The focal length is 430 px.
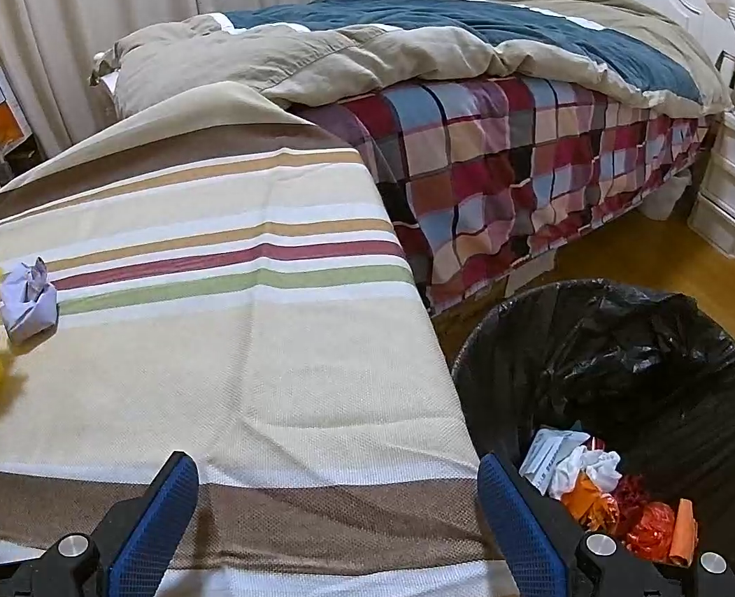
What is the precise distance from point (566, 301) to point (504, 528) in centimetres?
23.8

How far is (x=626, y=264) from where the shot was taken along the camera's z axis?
1197 mm

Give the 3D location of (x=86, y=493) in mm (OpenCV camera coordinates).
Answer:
(-98, 66, 116)

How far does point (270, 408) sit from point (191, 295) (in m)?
0.078

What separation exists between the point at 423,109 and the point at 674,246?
1.318 metres

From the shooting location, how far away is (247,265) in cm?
20.0

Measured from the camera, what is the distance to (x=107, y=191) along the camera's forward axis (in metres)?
0.283

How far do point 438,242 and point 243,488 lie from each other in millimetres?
519

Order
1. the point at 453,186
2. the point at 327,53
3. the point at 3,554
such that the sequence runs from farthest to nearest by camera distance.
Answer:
the point at 453,186 → the point at 327,53 → the point at 3,554

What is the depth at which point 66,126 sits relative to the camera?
4.703 feet

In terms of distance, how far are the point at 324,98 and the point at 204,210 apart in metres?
0.238

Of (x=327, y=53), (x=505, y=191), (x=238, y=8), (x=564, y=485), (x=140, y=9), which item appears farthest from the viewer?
(x=238, y=8)

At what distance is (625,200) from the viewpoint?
0.956m

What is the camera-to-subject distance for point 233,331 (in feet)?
0.555

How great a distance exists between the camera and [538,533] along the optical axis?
0.075 metres

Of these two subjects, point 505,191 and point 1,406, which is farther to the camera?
point 505,191

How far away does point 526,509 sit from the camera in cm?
8.3

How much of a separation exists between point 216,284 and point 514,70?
0.574 meters

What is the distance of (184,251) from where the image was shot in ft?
0.704

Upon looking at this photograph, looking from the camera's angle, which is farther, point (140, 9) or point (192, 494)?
point (140, 9)

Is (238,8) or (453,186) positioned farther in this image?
(238,8)

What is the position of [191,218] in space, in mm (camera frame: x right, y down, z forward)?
(-103, -50, 239)

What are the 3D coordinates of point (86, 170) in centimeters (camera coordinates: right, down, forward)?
(-23.3, -11.5, 29.7)
